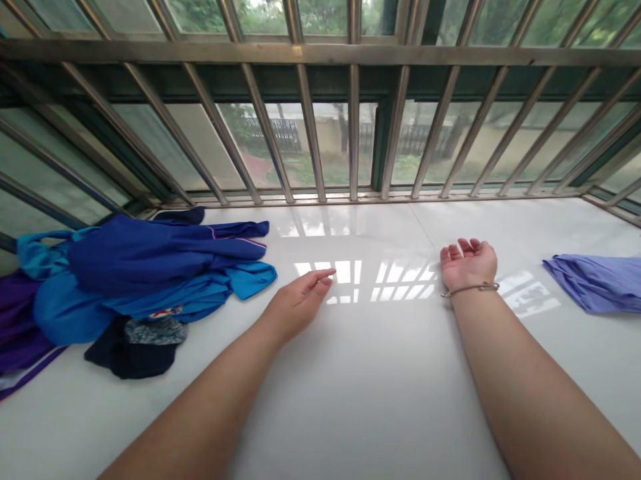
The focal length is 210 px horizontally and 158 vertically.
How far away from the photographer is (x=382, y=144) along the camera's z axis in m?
0.541

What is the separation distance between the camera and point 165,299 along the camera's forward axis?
38.0 centimetres

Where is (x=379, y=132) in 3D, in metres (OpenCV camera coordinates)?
(0.160, -0.386, 0.524)

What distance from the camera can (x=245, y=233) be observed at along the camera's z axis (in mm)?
557

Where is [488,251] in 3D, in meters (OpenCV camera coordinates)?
(0.312, 0.029, 0.338)

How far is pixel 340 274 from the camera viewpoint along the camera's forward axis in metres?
1.160

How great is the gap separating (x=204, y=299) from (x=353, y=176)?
1.686 feet

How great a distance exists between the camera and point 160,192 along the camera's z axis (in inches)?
29.01

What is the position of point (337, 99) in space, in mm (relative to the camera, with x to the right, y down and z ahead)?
(41, -420, 449)

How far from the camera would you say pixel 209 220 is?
667 millimetres

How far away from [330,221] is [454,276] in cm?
50.2

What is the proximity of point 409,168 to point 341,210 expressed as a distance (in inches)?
165.96

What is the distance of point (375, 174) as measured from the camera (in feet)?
2.085

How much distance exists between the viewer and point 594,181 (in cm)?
54.0

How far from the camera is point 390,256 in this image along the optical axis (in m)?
1.049

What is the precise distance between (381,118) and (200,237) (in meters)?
0.554
